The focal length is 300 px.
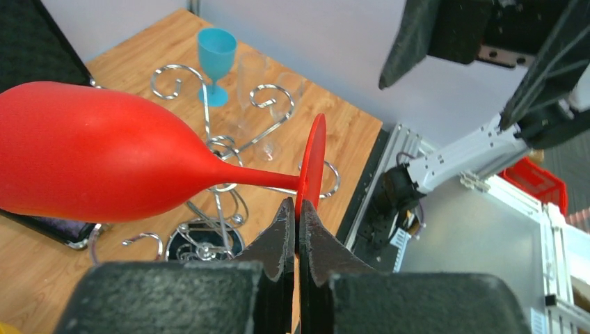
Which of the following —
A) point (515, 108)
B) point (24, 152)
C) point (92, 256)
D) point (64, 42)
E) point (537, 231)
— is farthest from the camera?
point (537, 231)

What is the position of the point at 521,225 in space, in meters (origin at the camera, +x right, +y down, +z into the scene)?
(0.627, 0.159, 0.844)

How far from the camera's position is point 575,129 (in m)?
0.448

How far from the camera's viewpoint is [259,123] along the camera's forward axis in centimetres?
76.0

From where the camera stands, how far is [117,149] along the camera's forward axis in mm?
143

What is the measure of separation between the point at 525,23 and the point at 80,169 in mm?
302

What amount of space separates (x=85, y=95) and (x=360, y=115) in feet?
2.620

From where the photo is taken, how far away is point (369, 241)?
671 mm

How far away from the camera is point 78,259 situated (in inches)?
19.52

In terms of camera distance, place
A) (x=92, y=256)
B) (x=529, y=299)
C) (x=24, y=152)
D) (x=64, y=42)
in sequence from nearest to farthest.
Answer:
1. (x=24, y=152)
2. (x=92, y=256)
3. (x=64, y=42)
4. (x=529, y=299)

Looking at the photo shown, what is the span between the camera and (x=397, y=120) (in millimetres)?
908

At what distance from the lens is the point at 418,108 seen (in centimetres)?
85.1

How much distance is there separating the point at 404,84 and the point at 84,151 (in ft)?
2.679

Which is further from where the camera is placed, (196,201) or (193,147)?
(196,201)

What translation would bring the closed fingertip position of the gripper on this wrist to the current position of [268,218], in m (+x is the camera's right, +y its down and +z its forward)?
(-0.065, 0.084, 0.484)

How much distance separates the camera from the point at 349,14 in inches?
29.66

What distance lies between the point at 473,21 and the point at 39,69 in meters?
0.692

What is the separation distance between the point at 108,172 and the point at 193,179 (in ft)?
0.126

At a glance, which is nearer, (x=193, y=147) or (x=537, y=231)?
(x=193, y=147)

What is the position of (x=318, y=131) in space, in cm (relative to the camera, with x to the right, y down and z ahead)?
(0.9, -1.9, 15.1)

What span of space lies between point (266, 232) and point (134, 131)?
0.308 ft

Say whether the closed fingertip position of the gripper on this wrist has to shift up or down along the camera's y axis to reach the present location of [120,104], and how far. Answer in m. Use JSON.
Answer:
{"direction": "up", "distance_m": 0.051}

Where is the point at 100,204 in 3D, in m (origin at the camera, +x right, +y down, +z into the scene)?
(-0.099, 0.017, 0.147)

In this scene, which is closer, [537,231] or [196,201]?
[196,201]

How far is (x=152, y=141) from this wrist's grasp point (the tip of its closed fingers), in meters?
0.079

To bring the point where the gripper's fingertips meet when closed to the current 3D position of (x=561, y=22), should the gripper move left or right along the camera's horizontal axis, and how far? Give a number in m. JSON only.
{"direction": "right", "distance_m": 0.152}

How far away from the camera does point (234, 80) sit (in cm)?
81.6
